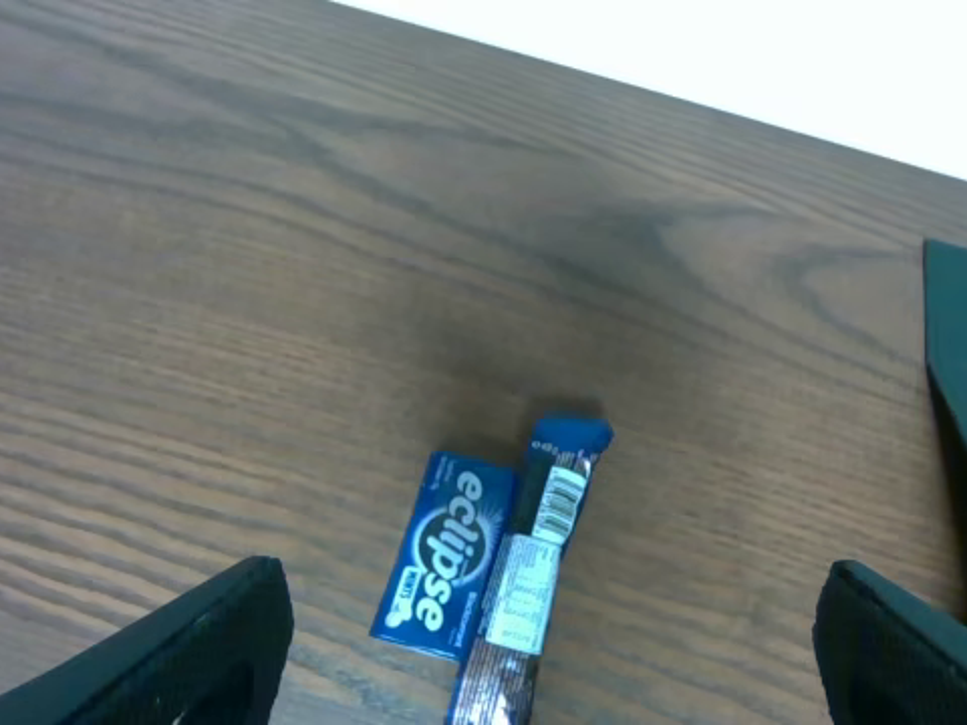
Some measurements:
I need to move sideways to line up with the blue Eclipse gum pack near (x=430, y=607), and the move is 4.5 centimetres left.
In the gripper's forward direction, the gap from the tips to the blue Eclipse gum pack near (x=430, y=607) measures 11.2 centimetres.
